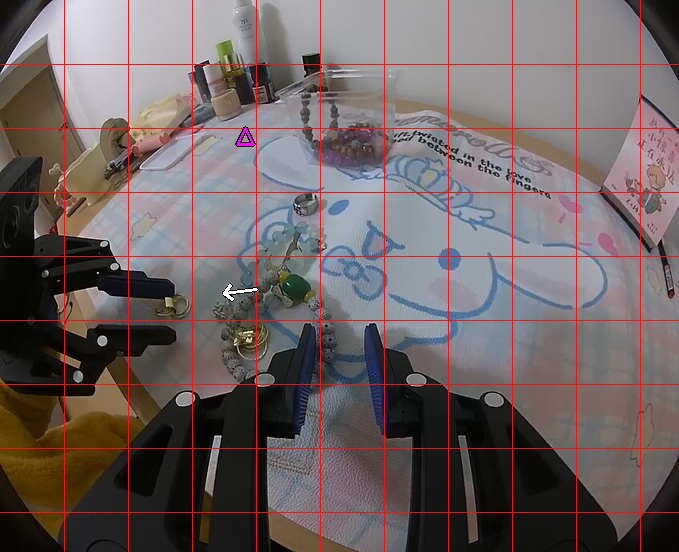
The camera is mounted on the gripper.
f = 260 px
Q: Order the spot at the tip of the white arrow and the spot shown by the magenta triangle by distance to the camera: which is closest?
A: the spot at the tip of the white arrow
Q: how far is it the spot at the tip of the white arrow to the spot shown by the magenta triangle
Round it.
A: 25 cm
